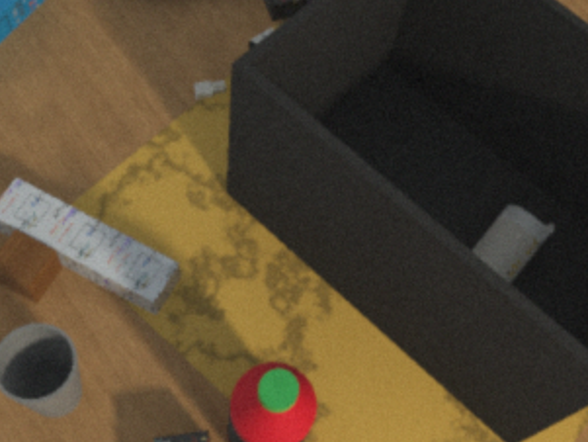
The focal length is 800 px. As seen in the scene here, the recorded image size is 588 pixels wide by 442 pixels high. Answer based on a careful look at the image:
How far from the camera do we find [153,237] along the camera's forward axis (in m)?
0.809

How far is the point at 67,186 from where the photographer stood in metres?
0.825

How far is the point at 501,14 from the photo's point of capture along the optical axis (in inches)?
29.59

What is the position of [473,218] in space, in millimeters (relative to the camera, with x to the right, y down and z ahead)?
(192, -3, 852)

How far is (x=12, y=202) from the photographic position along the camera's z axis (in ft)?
2.526

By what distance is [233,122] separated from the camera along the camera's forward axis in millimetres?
713

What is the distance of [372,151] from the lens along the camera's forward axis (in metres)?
0.876

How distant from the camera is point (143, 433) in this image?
2.375 feet

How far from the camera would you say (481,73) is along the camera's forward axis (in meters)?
0.823

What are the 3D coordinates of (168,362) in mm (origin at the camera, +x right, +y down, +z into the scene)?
(-118, 134, 755)
